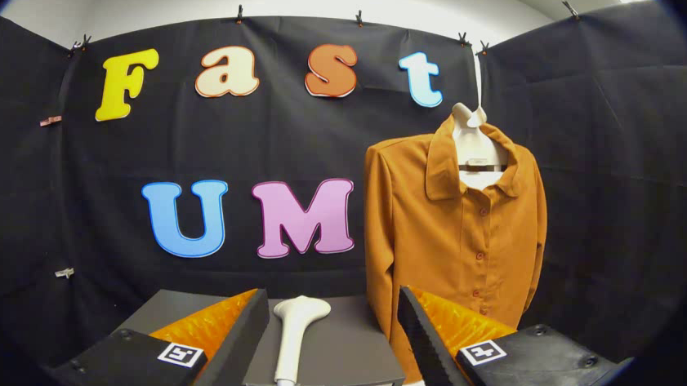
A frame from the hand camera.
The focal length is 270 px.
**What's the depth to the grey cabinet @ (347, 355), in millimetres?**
371 millimetres

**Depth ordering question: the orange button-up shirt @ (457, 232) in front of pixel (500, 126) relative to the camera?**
yep

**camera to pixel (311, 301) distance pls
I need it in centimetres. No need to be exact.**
53 centimetres

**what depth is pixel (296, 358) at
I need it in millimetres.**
352 millimetres

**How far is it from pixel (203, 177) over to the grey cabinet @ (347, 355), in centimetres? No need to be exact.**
75 centimetres

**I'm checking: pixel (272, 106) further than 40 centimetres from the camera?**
yep

